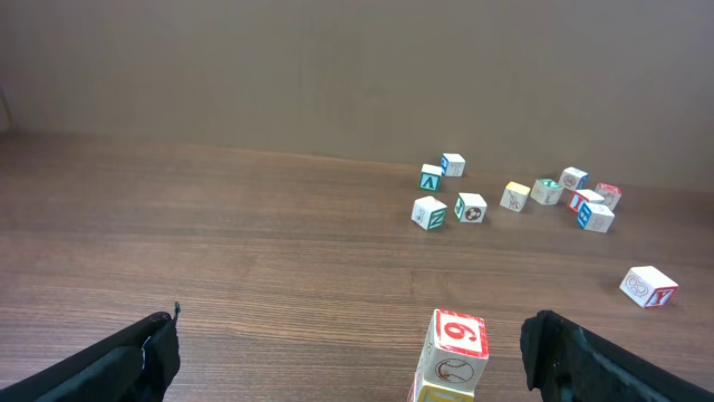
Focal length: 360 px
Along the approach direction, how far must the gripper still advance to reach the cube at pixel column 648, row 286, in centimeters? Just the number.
22.3
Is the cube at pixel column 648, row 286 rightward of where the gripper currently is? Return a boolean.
true
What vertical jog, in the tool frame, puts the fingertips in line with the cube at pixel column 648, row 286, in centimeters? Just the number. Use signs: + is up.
-16.8
